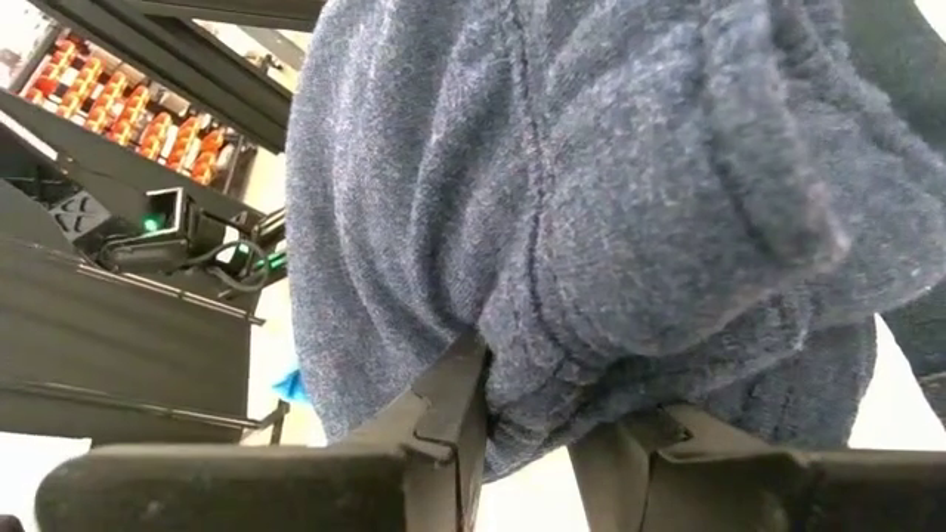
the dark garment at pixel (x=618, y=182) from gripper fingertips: 5.4 centimetres.
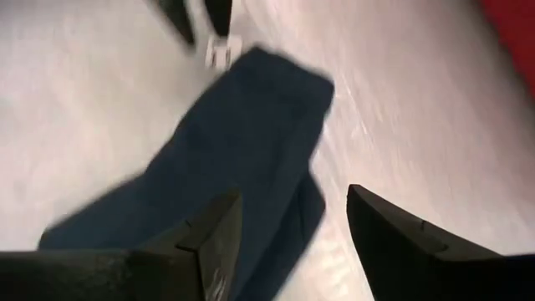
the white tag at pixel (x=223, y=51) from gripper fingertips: 23.1 centimetres.
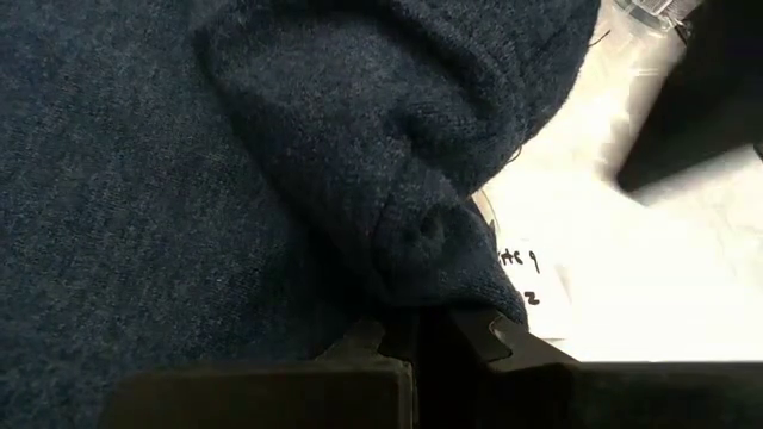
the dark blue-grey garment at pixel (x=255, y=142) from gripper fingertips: 5.9 centimetres.
